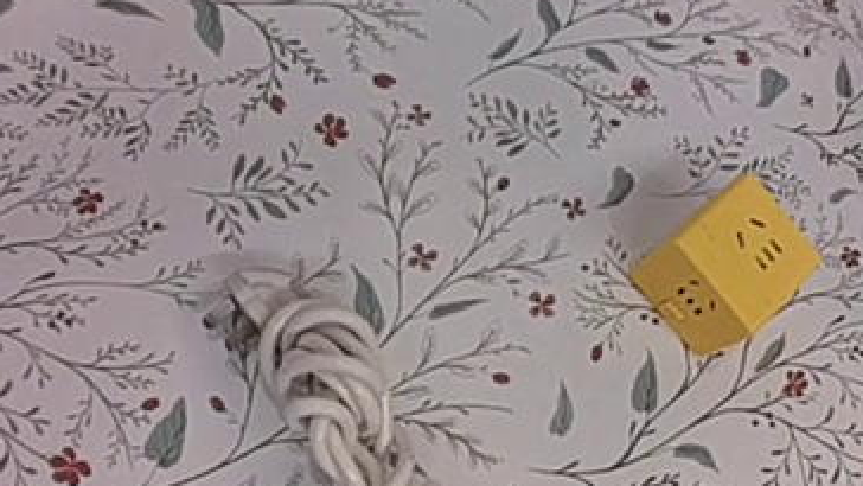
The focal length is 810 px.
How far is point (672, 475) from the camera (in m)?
0.376
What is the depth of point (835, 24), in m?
0.517
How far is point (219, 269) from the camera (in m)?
0.359
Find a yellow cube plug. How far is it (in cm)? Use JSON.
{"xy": [736, 264], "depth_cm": 35.9}
